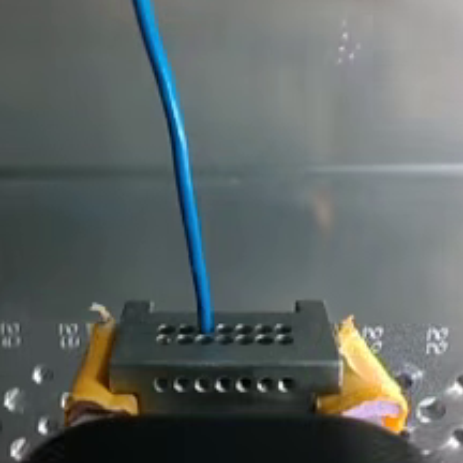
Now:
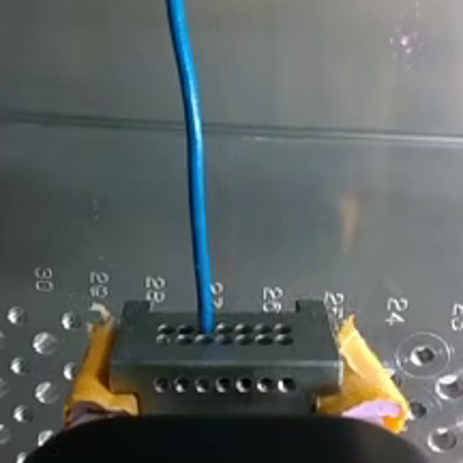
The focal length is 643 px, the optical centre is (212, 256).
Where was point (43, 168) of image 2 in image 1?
out of view
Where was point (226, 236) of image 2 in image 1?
[135, 278]
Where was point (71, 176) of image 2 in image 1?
out of view
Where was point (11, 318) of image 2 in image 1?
out of view
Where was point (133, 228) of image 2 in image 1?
[41, 275]
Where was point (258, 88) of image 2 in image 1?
[152, 131]
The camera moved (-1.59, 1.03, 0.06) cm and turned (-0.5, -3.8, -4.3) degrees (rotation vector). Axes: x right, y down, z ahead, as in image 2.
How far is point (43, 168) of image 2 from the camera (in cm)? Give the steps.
Same point in image 1: out of view, so can't triangulate
Estimated depth: about 21.2 cm
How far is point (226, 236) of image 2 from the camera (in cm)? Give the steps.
Same point in image 1: (135, 278)
Lens distortion: small
With the camera's turn undone = (135, 278) rotated by (0.5, 3.8, 4.3) degrees = (177, 268)
Shift in x = 177 - 226 = -49 px
Pixels from centre = 177 - 212 = -35 px
Depth = (focal length * move right - pixels from centre * move ahead) / shift = (643 * (-1.59) - (-35) * 0.06) / (-49) = (-1022.37 - (-2.1)) / (-49) = -1020.27 / (-49) = 20.8 cm
